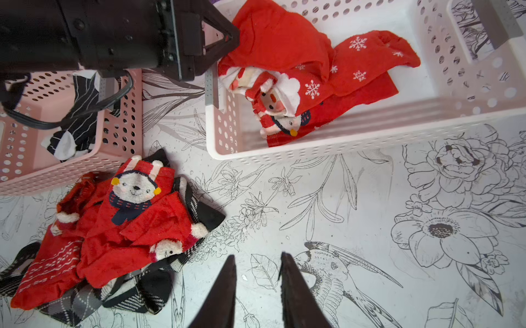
How far must I push the gripper forward so the fingertips line up with the white basket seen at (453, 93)? Use a full sentence.
The forward distance from the fingertips along the approach axis to the white basket is 6.4 inches.

Looking at the image, is the white basket situated on the gripper's left or right? Use a full sentence.
Measured against the claw, the white basket lies right.

